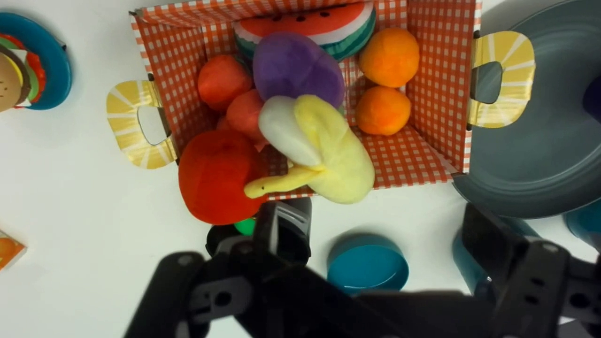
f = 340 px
Distance of the pale yellow banana at (344,165) from the lens? (Unit: millimetres)
Answer: approx. 260 mm
Distance of the purple plum at (296,70) from the lens? (Unit: millimetres)
Answer: approx. 260 mm
Distance of the large red round toy at (216,178) from the lens? (Unit: millimetres)
Answer: approx. 265 mm
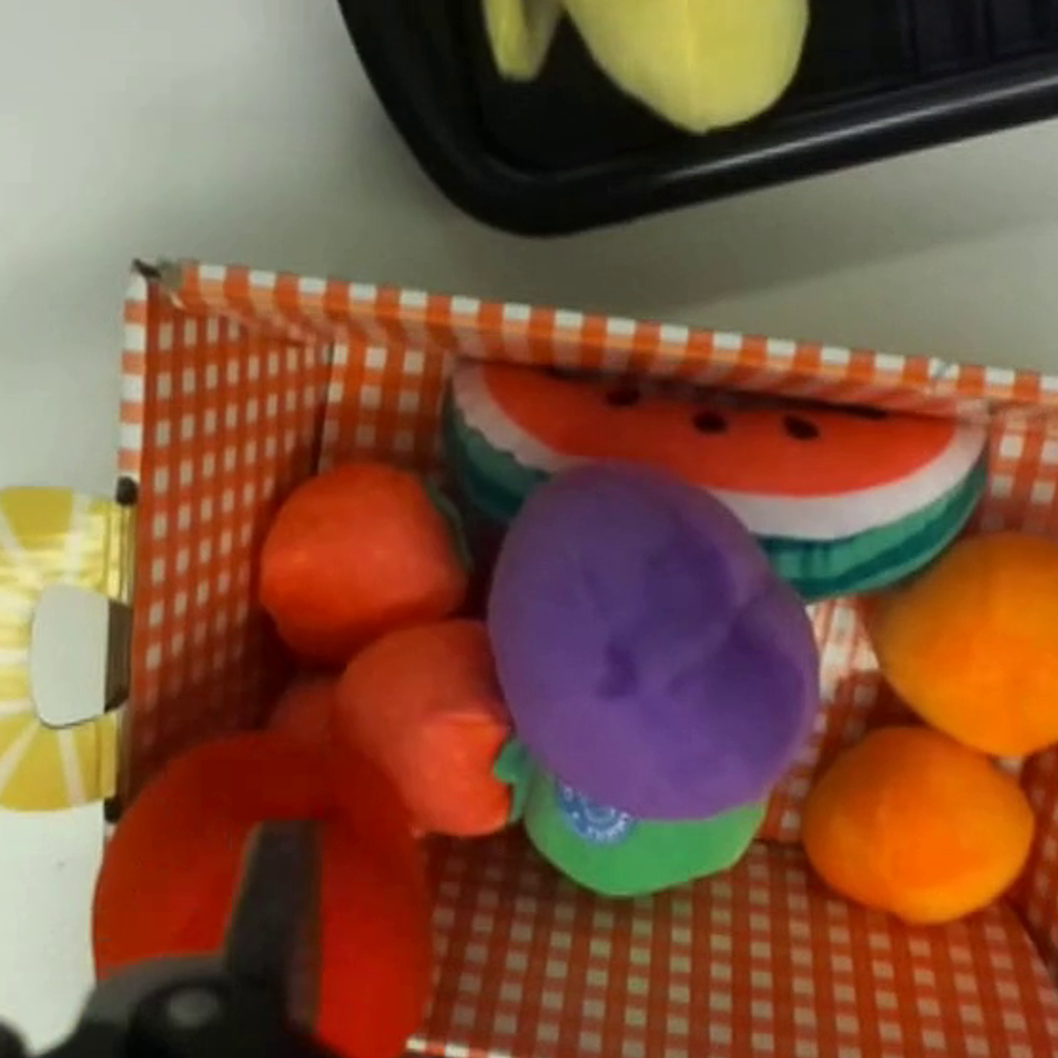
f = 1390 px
Distance of the red-checked basket at (813,990) from the lens? (Unit: millimetres)
Answer: approx. 362 mm
Distance of the black tray at (906,132) from the lens? (Unit: millimetres)
Answer: approx. 320 mm
Distance of the watermelon slice at (870,498) from the lens? (Unit: millimetres)
Answer: approx. 327 mm
